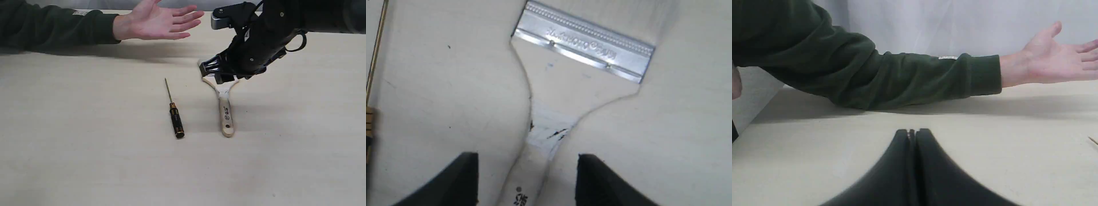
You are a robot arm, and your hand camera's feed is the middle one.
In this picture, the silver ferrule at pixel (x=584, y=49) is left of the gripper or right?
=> For the silver ferrule at pixel (x=584, y=49), it's right.
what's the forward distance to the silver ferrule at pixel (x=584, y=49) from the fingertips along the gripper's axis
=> 10.0 centimetres in the pointing direction.
